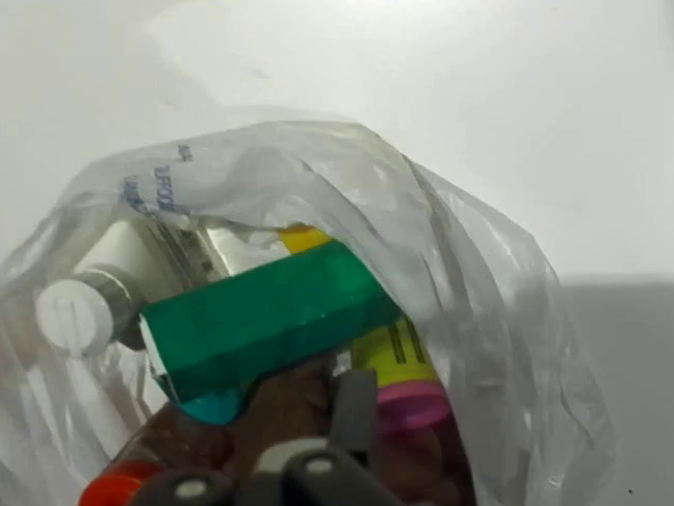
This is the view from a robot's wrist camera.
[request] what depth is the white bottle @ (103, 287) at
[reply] The white bottle @ (103, 287) sits about 309 mm away.
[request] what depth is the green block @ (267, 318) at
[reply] The green block @ (267, 318) sits about 324 mm away.
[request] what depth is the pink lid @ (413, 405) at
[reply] The pink lid @ (413, 405) sits about 361 mm away.
